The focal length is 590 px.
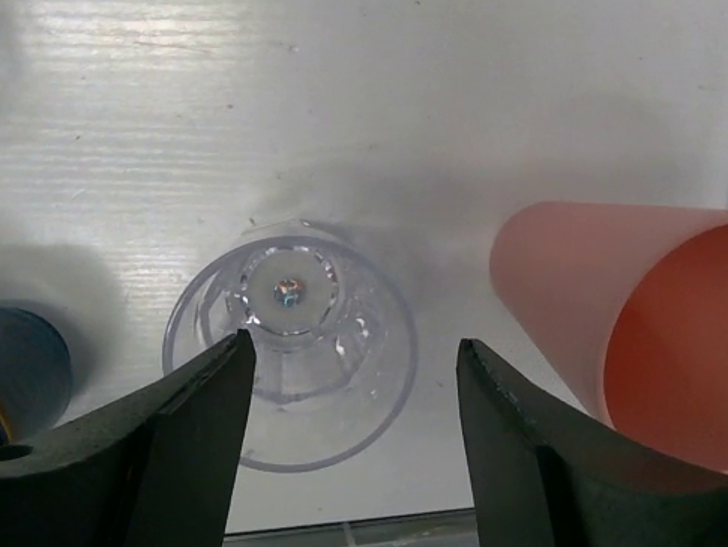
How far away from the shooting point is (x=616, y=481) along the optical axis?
0.06 metres

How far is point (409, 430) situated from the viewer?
30.9 cm

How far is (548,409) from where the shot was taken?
95 mm

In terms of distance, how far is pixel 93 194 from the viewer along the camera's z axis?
25.8 cm

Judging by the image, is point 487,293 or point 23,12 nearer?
point 23,12

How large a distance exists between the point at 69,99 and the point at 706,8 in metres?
0.29

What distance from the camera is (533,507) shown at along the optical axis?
0.08 m

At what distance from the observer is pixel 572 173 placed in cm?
28.6

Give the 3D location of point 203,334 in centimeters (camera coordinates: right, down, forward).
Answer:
(-7.6, 2.9, 28.0)

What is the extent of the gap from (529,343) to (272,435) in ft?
0.46

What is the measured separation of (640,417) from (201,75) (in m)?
0.22

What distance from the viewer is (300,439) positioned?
301 mm

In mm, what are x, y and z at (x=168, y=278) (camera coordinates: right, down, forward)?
(-89, 2, 271)

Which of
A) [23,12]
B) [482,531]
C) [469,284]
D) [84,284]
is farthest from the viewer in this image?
[469,284]

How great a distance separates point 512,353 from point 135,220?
0.20m

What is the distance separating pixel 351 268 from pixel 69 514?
22.2cm

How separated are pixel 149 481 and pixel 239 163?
19.6 cm

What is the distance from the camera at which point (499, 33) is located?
0.27 m

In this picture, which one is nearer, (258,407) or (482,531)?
(482,531)

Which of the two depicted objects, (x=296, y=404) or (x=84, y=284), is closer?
(x=84, y=284)

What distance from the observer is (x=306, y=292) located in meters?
0.28

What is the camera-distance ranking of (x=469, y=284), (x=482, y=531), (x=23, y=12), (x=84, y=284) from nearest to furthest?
1. (x=482, y=531)
2. (x=23, y=12)
3. (x=84, y=284)
4. (x=469, y=284)

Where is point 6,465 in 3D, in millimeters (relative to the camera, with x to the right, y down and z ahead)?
(-41, 22, 67)
